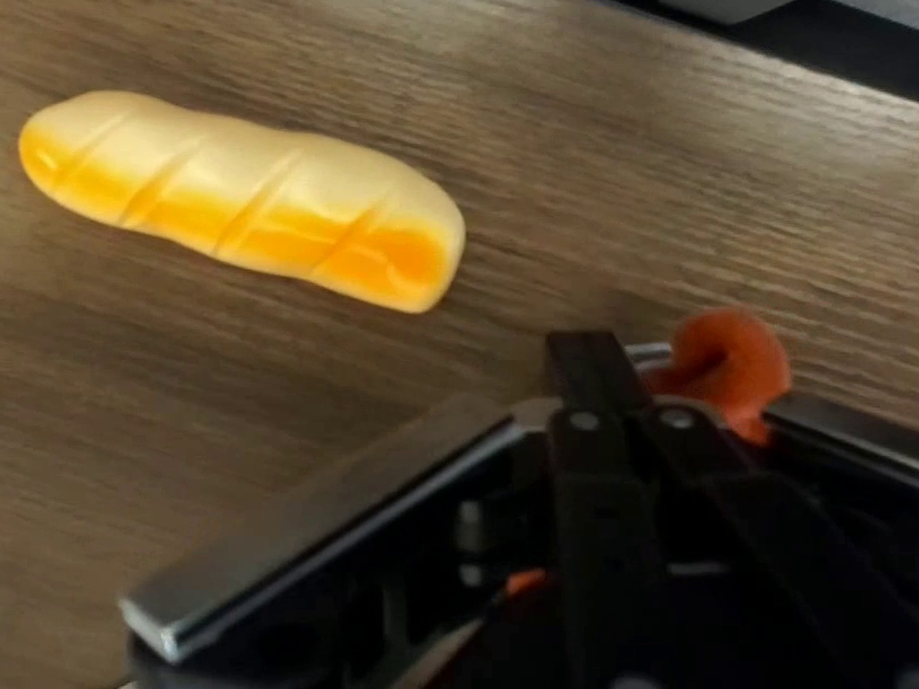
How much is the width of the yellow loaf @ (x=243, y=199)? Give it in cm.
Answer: 3.2
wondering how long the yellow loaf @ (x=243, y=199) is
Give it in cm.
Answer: 10.1
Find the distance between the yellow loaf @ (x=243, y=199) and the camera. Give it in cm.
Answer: 17.6
